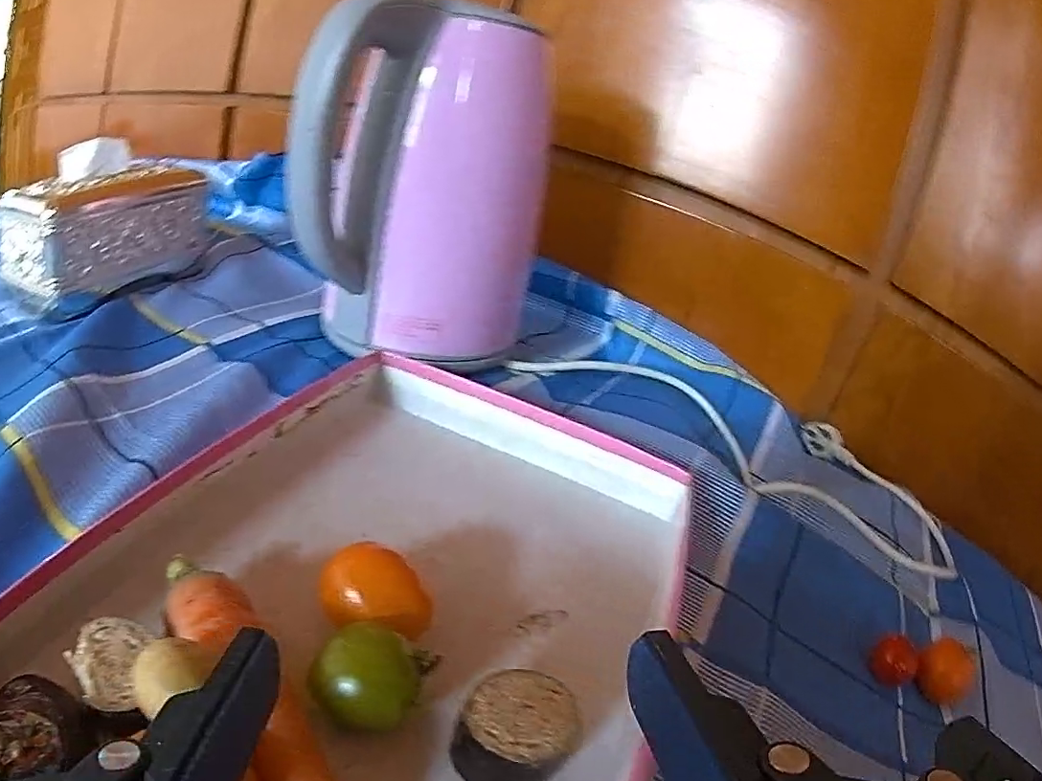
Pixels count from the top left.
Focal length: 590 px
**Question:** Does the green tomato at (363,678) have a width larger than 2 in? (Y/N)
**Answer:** N.

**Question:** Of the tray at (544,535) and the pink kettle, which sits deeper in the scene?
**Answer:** The pink kettle.

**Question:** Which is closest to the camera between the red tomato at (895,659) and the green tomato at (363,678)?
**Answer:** The green tomato.

